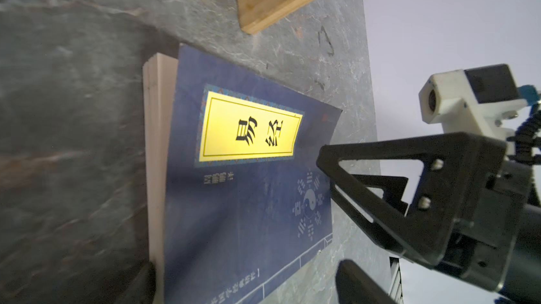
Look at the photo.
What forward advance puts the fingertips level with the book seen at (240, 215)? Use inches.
1.4 inches
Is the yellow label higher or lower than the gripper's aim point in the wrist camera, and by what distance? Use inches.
up by 1.7 inches
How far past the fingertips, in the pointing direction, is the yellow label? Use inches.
2.1 inches
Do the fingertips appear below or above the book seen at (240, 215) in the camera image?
below
